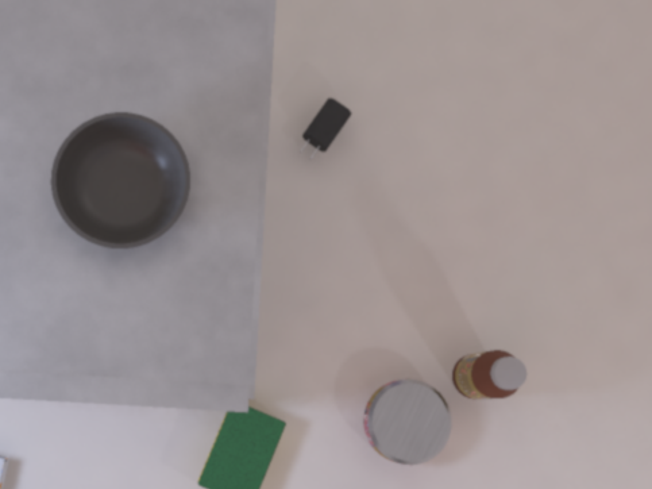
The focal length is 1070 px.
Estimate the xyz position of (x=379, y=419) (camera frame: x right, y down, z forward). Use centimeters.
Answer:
(5.4, 17.4, 107.3)

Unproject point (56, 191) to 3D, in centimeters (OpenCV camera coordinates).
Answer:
(-15.8, -3.1, 61.9)

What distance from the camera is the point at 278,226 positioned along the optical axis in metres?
1.125

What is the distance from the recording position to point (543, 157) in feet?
3.846

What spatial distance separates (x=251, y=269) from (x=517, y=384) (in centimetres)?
42.7

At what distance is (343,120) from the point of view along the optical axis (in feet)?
3.687

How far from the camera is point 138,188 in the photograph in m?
0.648

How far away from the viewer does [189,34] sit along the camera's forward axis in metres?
0.671

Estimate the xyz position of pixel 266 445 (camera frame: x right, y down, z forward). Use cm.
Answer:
(-5.9, 19.9, 106.2)

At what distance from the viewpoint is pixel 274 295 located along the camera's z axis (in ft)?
3.653

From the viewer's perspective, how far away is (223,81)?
66.9cm

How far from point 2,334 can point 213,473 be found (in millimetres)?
463

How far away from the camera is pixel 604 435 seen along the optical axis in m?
1.136

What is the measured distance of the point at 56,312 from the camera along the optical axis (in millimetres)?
635
